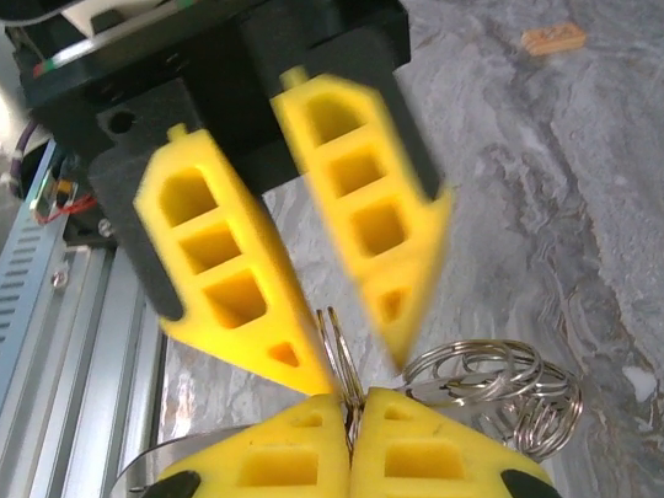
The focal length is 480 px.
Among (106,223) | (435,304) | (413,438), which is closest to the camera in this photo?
(413,438)

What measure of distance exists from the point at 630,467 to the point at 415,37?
1.520ft

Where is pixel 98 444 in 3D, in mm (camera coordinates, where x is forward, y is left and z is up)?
(284, 135, -114)

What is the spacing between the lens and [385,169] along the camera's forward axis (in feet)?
0.322

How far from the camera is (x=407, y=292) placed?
97 mm

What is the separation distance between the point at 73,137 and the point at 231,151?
41mm

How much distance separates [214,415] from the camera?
28.9cm

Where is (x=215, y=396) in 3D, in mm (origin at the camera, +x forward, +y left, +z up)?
(296, 71, -90)

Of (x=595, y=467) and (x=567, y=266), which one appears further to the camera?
(x=567, y=266)

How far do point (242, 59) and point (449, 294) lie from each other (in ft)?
0.834

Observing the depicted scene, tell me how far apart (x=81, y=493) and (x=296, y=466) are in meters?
0.256

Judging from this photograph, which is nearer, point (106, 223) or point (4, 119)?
point (106, 223)

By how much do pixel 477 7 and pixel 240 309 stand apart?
1.955ft

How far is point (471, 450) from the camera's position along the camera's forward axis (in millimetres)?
68

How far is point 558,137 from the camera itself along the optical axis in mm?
425

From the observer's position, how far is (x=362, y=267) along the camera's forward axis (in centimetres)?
9.6

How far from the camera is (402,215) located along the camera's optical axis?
10.0cm

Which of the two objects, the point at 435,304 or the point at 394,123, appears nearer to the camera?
the point at 394,123

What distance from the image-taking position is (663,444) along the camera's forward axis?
265 millimetres

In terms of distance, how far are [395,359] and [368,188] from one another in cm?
3.5

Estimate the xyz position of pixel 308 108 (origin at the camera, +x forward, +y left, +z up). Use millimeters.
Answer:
(100, 5, 29)

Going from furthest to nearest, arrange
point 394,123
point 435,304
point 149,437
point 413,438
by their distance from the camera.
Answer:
point 435,304
point 149,437
point 394,123
point 413,438

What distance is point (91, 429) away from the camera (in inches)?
11.39
